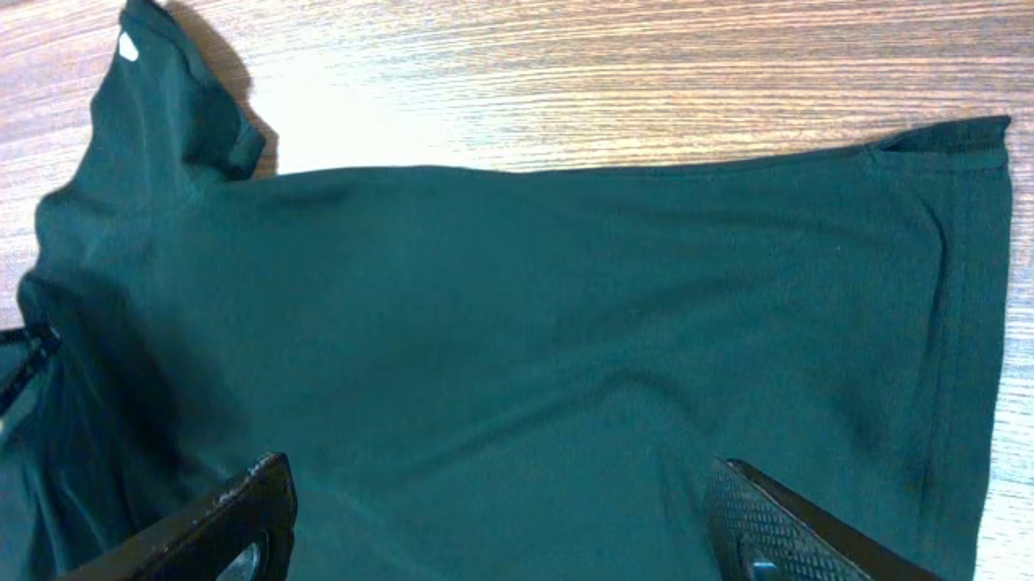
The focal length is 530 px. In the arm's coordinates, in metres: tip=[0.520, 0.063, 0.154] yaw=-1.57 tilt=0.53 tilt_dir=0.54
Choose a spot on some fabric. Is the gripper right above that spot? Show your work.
Fabric: at (501, 341)
Going straight down, the gripper lands at: (610, 369)
Gap right in the image ~ -0.055 m
Gap up in the image ~ 0.012 m
Image right, in the arm's axes = (cos(yaw), sin(yaw)) = (cos(-1.57), sin(-1.57)) = (0.001, -1.000)
Image up, in the arm's axes = (-sin(yaw), cos(yaw)) = (1.000, 0.001)
Move = gap right * image right + gap up * image up = -0.055 * (0.001, -1.000) + 0.012 * (1.000, 0.001) = (0.012, 0.055) m
Target = tip + move = (0.520, 0.063) + (0.012, 0.055) = (0.532, 0.118) m
Length of the move = sqrt(0.012**2 + 0.055**2) = 0.056 m
Lined up (within 0.02 m)? 0.056 >= 0.02, so no
